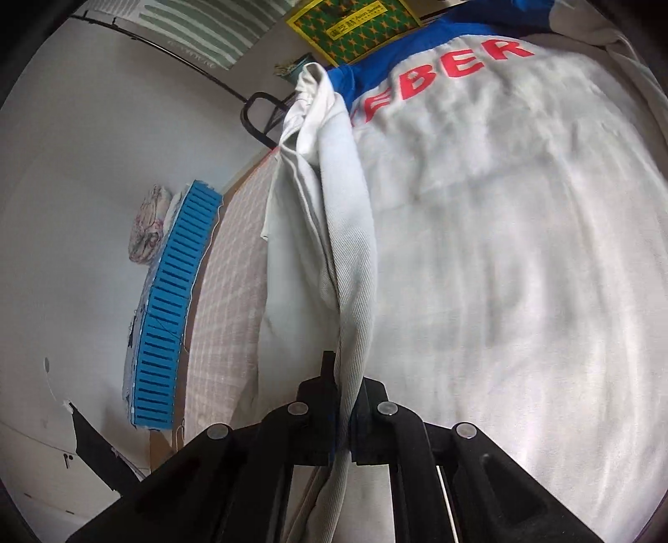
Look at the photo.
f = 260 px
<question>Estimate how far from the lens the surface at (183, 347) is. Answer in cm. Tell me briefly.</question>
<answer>Approximately 141.5 cm.</answer>
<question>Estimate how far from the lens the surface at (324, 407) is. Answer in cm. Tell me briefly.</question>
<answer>Approximately 8.2 cm.</answer>
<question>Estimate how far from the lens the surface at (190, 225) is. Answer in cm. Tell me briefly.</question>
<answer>Approximately 163.1 cm.</answer>
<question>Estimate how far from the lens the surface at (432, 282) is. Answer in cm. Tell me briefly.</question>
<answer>Approximately 13.4 cm.</answer>
